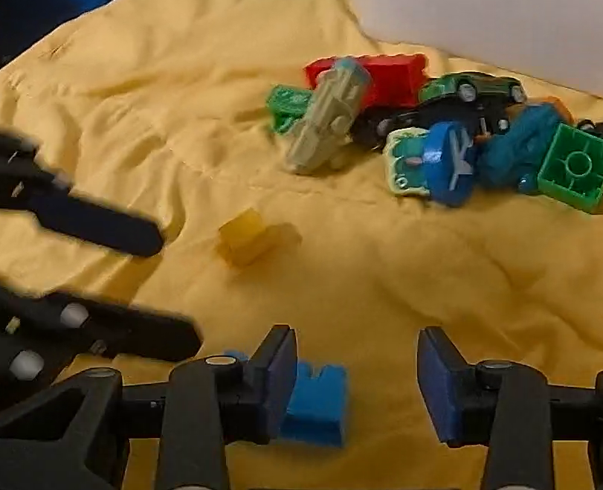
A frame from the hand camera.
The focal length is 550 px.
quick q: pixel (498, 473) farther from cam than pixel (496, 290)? No.
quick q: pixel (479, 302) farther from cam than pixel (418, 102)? No.
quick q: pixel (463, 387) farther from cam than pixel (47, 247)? No.
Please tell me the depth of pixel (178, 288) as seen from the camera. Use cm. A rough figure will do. 25 centimetres.
